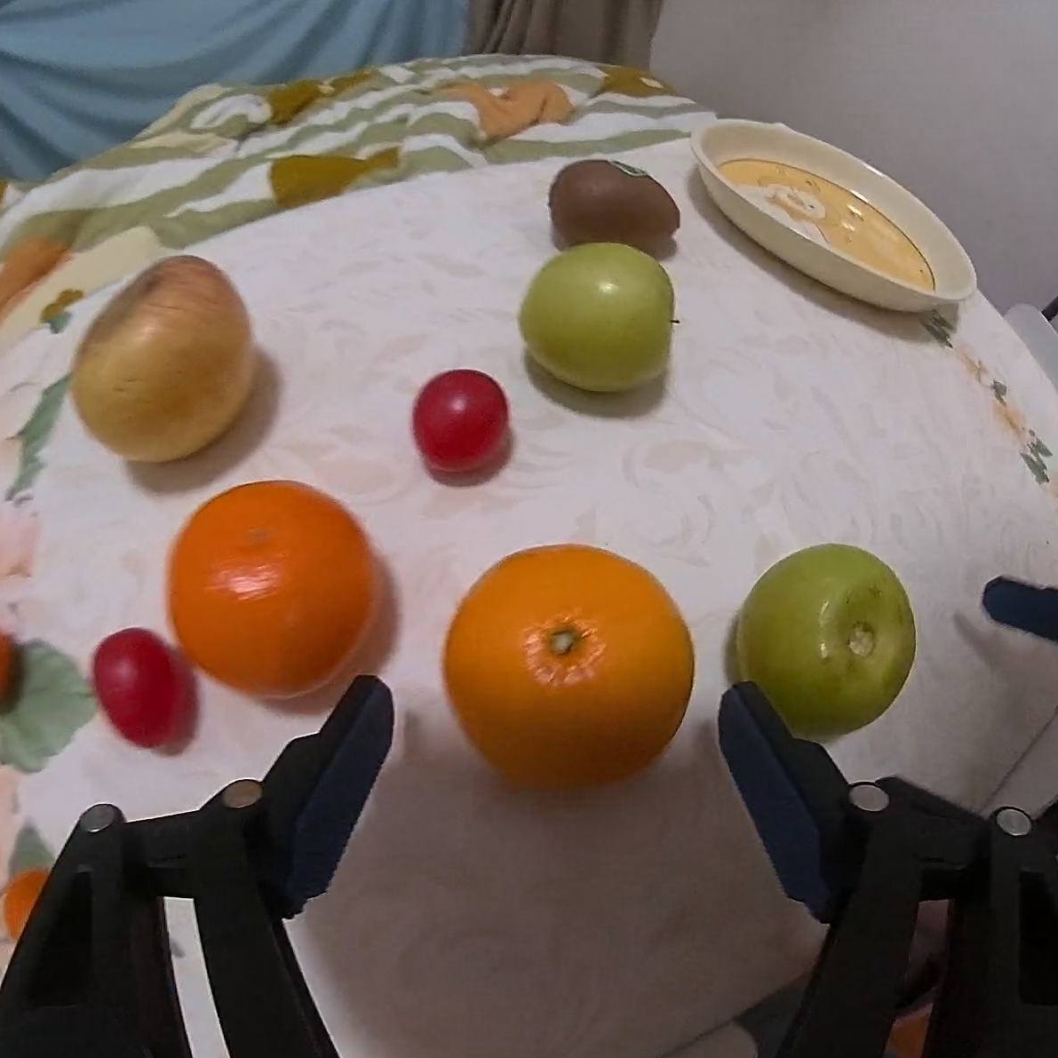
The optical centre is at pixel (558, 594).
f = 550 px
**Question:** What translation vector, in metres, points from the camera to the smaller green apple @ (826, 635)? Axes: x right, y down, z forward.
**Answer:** (0.063, 0.022, 0.117)

